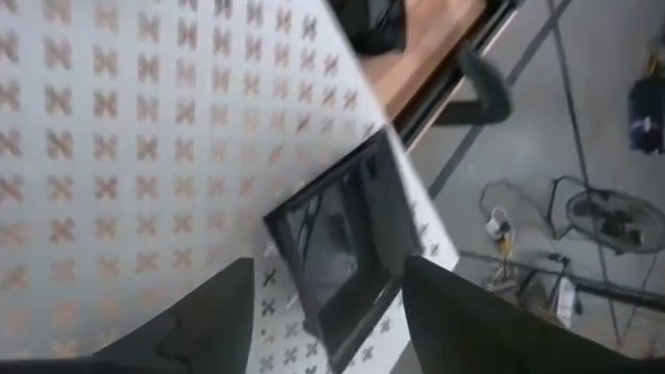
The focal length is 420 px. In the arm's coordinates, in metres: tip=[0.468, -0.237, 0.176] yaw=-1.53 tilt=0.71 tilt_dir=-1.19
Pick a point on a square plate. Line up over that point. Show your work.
Square plate: pixel (334, 246)
Where the gripper would land: (268, 251)
Offset right in the image: about 0.020 m
Offset up in the image: about 0.000 m
Image right, in the arm's axes = (cos(yaw), sin(yaw)) = (cos(-1.53), sin(-1.53)) = (0.041, -0.999)
Image up, in the arm's axes = (-sin(yaw), cos(yaw)) = (0.999, 0.041)
Move = offset right * image right + offset up * image up = 0.020 * (0.041, -0.999) + 0.000 * (0.999, 0.041) = (0.001, -0.020) m
New position = tip + move = (0.468, -0.237) + (0.001, -0.020) = (0.469, -0.257) m
Length of the move = sqrt(0.001^2 + (-0.020)^2) = 0.02002 m
Lined up already (within 0.02 m)? 0.02002 >= 0.02, so no
